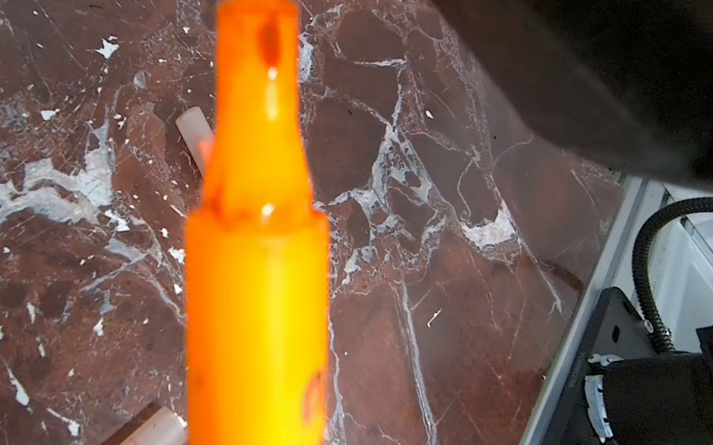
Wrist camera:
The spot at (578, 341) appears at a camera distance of 39.0 cm.
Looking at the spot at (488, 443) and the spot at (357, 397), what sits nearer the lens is the spot at (357, 397).
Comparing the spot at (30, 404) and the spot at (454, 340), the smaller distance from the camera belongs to the spot at (30, 404).
